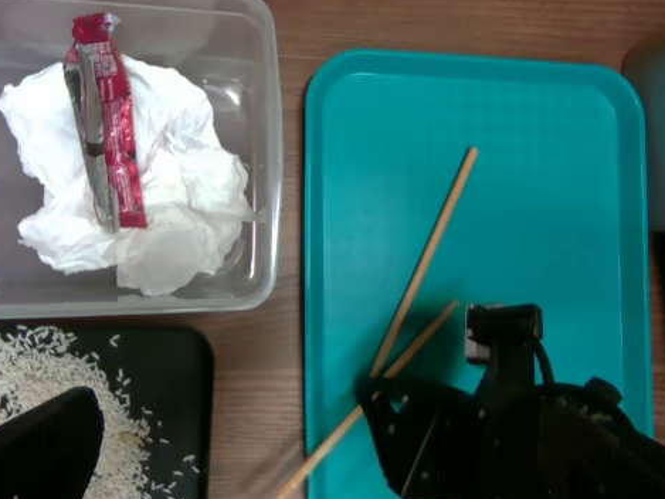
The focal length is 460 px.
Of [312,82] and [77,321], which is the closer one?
[77,321]

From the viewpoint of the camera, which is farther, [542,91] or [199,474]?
[542,91]

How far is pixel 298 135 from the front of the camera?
0.37 meters

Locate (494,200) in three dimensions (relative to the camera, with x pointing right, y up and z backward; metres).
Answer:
(0.140, 0.042, -0.402)

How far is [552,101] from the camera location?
1.366ft

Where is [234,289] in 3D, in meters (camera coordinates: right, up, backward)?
(-0.076, -0.031, -0.356)

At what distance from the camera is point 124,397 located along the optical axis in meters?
0.34

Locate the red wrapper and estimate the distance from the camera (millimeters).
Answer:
(108, 109), 268 millimeters

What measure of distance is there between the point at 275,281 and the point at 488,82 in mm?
254

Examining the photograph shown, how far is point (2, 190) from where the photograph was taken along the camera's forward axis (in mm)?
333

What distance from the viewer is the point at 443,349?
38.8 cm

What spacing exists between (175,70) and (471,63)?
0.24 m

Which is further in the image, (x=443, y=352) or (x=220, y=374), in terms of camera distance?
(x=443, y=352)

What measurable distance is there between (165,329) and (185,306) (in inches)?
2.47

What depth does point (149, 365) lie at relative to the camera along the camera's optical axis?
13.56 inches

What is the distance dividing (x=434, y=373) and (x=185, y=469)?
0.693ft

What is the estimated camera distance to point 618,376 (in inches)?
16.34

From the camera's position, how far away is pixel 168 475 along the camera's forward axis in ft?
1.12

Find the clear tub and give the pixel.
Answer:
(270, 163)
